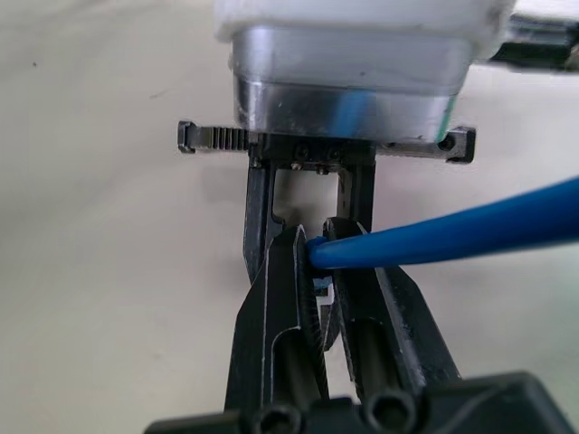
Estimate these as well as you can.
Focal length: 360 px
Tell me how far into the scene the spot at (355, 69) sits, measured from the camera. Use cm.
about 7.4 centimetres
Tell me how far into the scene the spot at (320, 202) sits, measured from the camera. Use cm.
about 16.6 centimetres
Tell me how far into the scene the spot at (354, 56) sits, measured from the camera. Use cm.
about 7.2 centimetres
